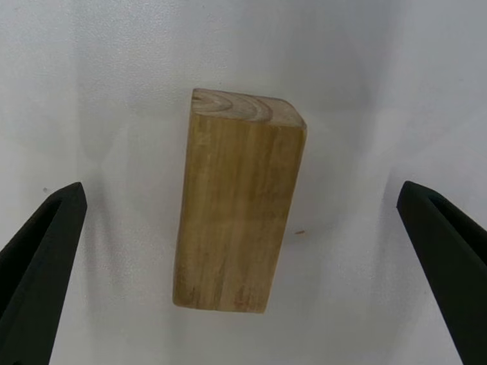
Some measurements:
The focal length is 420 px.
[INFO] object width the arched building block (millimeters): 29
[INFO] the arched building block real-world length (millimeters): 65
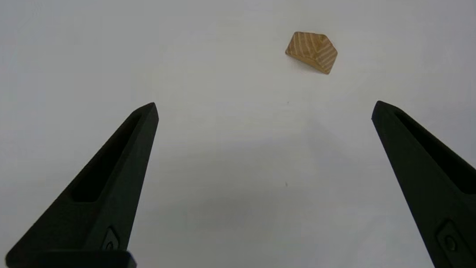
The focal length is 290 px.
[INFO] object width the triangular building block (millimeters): 31
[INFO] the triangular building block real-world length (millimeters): 48
